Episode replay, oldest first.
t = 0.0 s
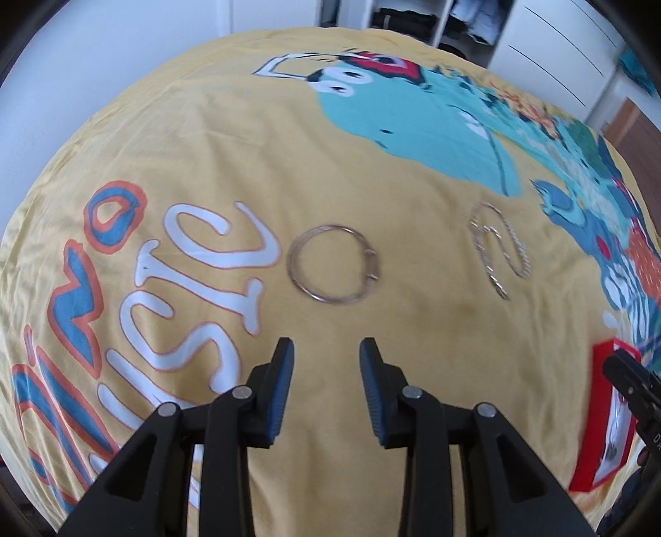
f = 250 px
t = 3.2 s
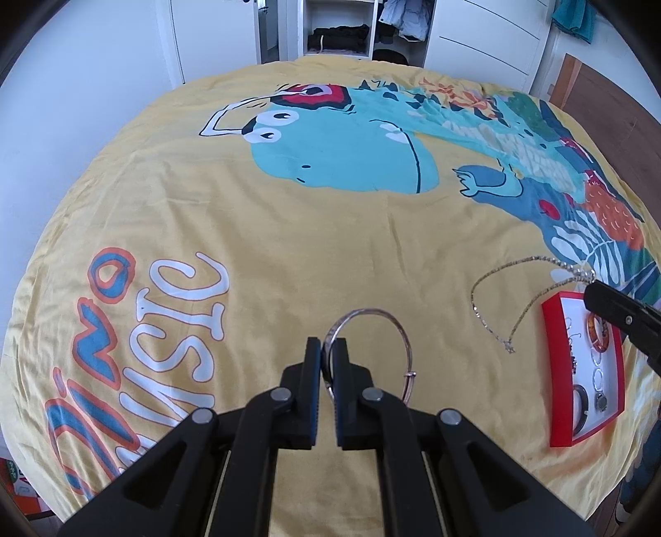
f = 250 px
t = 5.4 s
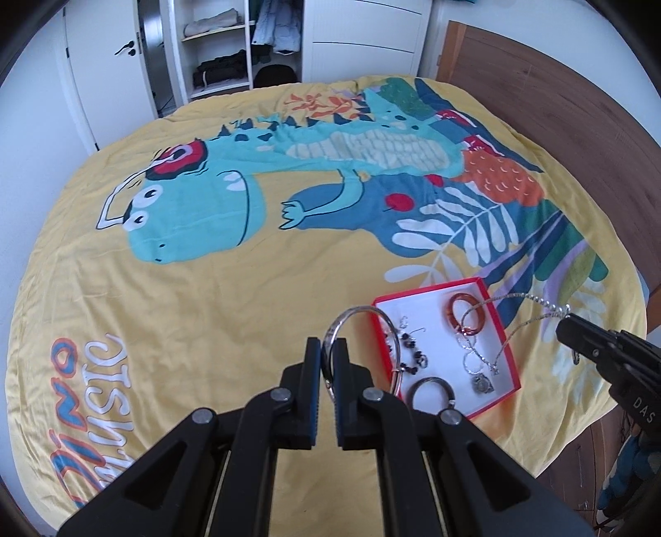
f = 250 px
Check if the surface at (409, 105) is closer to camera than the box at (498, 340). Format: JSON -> {"result": false}
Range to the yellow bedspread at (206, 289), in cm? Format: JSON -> {"result_cm": 37.7}
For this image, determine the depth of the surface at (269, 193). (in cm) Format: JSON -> {"result_cm": 49.4}
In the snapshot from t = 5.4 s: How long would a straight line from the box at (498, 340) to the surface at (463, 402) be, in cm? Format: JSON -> {"result_cm": 11.7}
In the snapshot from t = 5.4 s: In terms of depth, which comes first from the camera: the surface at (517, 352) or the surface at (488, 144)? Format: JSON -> {"result": "surface at (517, 352)"}
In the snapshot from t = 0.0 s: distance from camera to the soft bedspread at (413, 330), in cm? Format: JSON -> {"result_cm": 18.3}
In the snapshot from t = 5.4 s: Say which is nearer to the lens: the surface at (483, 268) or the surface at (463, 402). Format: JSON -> {"result": "surface at (463, 402)"}
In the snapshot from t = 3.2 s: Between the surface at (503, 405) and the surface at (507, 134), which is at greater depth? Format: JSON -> {"result": "surface at (507, 134)"}
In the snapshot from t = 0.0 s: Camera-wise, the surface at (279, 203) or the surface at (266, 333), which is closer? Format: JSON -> {"result": "surface at (266, 333)"}
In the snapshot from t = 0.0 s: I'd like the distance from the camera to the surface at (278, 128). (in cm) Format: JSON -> {"result_cm": 24.8}
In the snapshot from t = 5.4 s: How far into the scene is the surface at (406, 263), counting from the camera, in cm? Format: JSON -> {"result_cm": 42.1}
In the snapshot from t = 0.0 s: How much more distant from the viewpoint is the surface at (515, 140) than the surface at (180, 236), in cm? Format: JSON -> {"result_cm": 15.2}
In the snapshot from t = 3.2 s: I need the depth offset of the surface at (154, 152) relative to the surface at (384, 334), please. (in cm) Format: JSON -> {"result_cm": 14.5}
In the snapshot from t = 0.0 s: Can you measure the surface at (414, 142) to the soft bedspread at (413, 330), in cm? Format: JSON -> {"result_cm": 22.8}
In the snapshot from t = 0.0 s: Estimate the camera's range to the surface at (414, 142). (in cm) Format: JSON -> {"result_cm": 26.8}
